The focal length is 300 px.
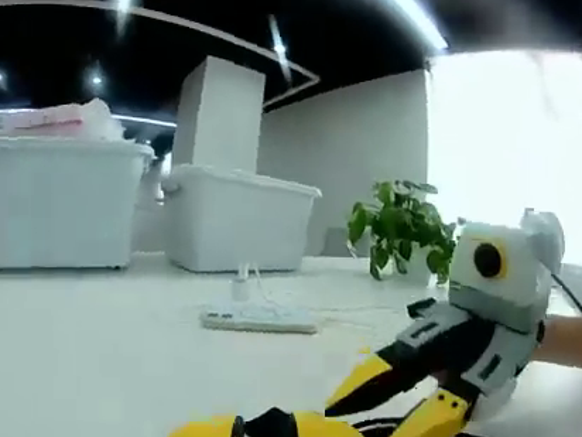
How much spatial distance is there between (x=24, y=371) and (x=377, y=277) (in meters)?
0.88

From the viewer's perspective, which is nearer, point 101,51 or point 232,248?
point 232,248

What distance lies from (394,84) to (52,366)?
134.64 inches

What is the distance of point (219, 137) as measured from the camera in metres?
2.96

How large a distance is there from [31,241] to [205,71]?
2.94m

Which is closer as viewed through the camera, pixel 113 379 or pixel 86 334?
pixel 113 379

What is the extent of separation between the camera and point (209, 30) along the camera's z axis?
8.027 ft

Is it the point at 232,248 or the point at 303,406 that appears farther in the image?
the point at 232,248

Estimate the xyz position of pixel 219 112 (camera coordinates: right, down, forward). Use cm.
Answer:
(-72.3, -114.2, 296.4)

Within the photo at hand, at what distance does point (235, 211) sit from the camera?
70.3 centimetres

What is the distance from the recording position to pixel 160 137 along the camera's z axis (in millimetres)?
5119

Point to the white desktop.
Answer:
(17, 376)

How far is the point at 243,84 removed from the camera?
315.2 centimetres

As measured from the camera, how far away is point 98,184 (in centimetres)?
52.6

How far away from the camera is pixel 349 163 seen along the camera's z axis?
3275 mm

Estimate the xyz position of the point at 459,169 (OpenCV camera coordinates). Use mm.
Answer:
(1507, -497, 2354)

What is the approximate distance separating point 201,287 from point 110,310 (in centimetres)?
22.0

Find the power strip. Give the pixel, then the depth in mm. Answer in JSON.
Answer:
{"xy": [257, 321], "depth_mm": 346}

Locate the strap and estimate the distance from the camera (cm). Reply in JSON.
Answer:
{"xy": [271, 427], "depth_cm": 15.8}

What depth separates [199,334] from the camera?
0.31 metres
